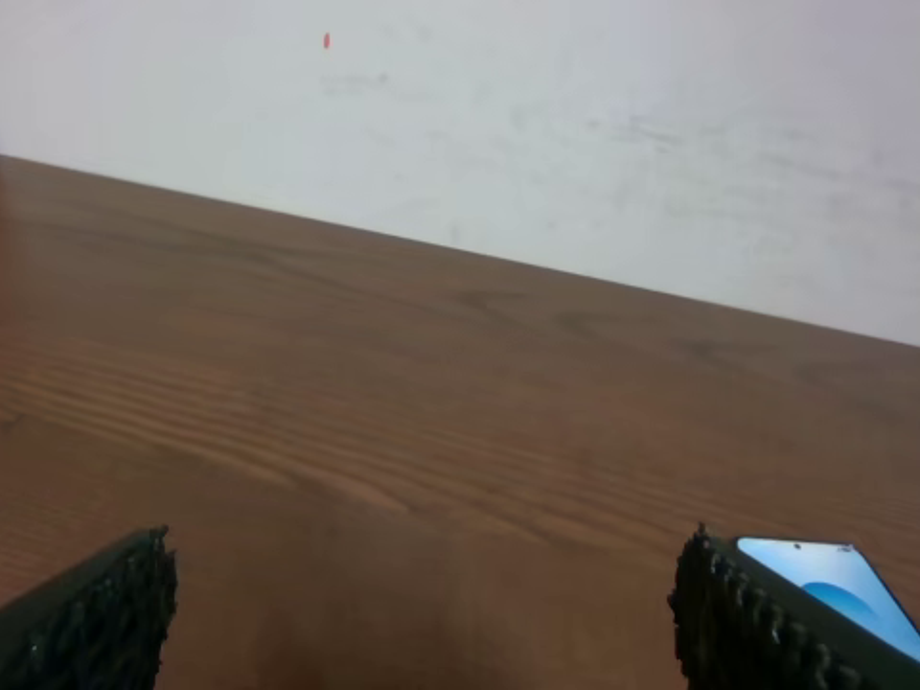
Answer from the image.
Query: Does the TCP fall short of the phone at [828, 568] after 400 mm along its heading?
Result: no
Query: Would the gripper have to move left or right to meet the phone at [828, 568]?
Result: right
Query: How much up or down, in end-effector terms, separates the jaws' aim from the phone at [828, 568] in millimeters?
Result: 177 down
